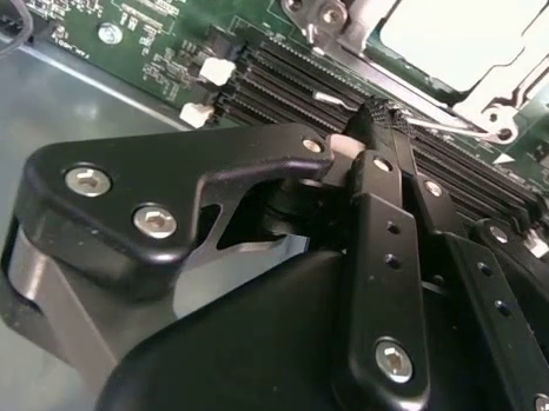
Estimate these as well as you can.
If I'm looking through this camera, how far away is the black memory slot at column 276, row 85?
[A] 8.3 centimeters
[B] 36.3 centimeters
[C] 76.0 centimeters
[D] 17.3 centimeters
[D]

